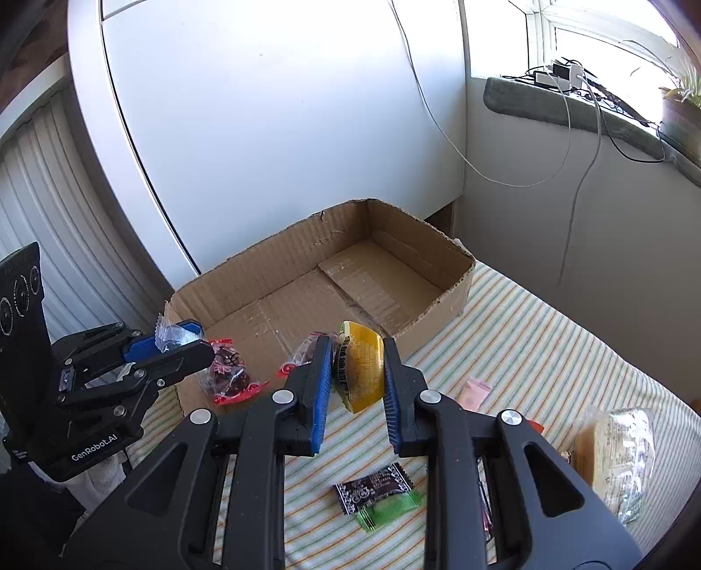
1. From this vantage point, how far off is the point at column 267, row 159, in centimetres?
approximately 30.5 centimetres
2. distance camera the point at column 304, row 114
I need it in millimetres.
approximately 300 millimetres
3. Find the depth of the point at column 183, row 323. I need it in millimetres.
approximately 150 millimetres
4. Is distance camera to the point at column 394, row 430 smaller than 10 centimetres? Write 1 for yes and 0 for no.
1
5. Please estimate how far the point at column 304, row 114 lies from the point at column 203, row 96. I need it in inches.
approximately 5.3 inches
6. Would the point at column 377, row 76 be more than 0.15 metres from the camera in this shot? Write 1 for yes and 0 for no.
1
